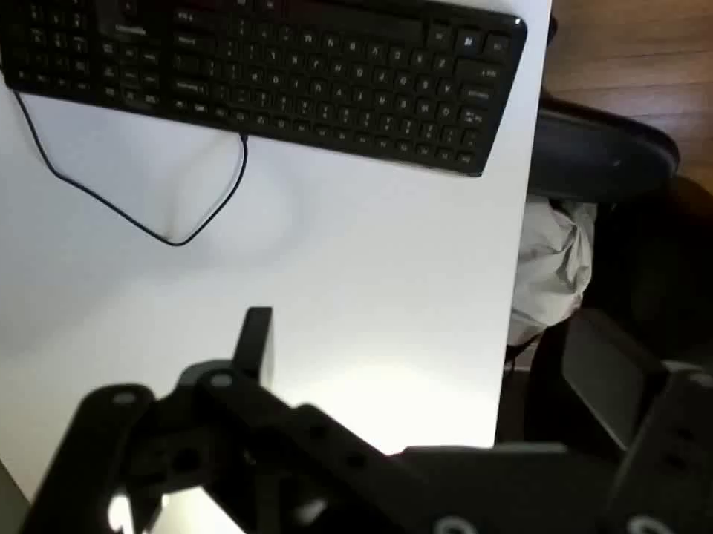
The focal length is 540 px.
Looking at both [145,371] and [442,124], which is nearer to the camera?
[442,124]

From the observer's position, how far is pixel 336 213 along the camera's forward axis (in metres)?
0.559

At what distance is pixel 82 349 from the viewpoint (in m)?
0.703

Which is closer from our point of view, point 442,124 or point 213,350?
point 442,124

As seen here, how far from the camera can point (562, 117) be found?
1.810ft

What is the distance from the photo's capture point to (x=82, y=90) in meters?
0.486

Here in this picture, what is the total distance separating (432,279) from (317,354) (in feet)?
0.589

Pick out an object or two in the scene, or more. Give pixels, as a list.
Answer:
- thin dark cable (88, 190)

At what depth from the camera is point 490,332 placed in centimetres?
63.7

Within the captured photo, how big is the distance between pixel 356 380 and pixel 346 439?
2.035ft

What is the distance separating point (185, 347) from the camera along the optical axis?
0.687 metres

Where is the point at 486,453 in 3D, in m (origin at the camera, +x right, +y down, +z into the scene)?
(0.023, 0.033, 0.098)

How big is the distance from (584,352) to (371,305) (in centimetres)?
47.4

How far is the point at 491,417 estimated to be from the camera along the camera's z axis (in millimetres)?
721

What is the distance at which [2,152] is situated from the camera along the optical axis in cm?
54.0

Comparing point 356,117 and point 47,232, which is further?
point 47,232

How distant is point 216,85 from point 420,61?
179mm

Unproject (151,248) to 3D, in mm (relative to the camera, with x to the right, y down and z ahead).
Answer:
(-231, -21, 599)
